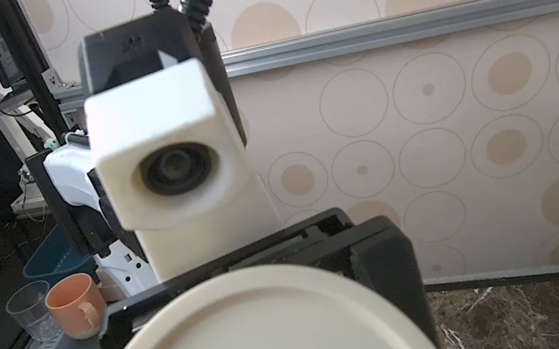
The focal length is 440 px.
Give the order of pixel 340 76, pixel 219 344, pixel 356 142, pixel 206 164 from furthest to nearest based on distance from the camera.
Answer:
pixel 356 142, pixel 340 76, pixel 206 164, pixel 219 344

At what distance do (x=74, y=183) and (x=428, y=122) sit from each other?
1.675ft

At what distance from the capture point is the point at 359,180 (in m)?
0.74

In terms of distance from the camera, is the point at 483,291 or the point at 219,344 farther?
the point at 483,291

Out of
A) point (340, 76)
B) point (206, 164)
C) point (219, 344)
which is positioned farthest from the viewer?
point (340, 76)

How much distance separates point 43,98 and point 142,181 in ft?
2.24

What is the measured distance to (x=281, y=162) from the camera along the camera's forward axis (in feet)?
2.43

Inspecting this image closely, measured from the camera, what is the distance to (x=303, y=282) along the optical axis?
0.09 meters

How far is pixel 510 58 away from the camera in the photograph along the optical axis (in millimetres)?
624

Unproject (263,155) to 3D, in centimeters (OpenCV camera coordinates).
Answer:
(-2.7, -2.7, 73.7)

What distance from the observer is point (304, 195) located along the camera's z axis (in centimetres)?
76.7

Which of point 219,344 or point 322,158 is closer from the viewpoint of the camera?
point 219,344

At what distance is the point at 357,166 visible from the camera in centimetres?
72.8

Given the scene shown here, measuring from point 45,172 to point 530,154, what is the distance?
681mm

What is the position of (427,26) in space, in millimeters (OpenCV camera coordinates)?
(197, -182, 592)

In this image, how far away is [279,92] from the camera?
0.68 meters

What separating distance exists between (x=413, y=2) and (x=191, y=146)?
572mm

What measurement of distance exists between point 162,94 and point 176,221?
3.3 cm

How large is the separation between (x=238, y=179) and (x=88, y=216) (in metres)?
0.39

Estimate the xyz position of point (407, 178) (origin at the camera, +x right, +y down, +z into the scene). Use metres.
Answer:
(0.216, 0.008, 0.732)

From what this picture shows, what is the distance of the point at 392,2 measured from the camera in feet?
1.98

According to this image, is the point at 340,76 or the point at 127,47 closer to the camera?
the point at 127,47

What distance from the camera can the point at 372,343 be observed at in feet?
0.28
